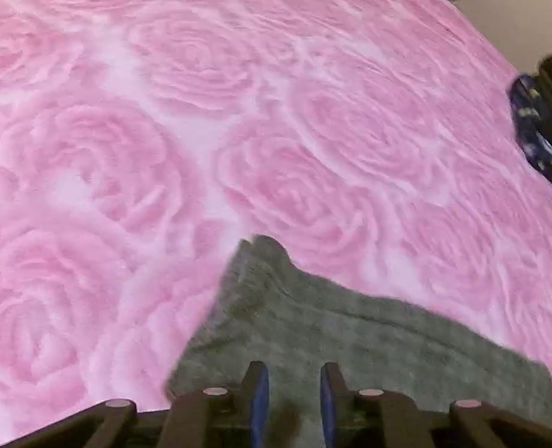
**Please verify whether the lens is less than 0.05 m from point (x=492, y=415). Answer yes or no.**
no

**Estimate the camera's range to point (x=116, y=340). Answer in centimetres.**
Around 19.7 cm.

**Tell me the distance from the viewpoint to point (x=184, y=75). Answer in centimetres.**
It's 32.6 cm away.

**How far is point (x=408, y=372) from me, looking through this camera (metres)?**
Its depth is about 0.224 m.

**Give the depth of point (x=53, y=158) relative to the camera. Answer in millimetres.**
Estimated at 237 mm.

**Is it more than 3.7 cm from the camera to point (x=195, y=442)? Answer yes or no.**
yes

